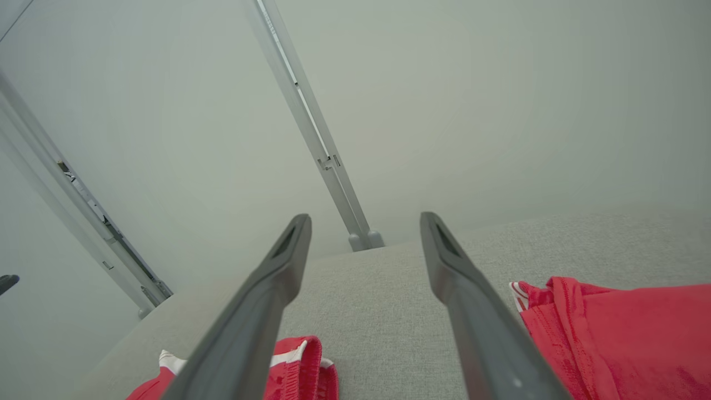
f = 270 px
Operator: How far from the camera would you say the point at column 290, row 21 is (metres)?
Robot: 0.644 metres
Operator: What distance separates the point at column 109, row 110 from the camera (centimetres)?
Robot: 90.0 centimetres
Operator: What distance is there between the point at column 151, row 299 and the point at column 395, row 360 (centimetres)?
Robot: 132.7 centimetres
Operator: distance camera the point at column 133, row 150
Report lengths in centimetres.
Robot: 95.2 centimetres
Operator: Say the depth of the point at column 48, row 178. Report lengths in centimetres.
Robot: 99.6 centimetres
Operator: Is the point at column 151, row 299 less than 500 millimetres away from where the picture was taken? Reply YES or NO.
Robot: NO
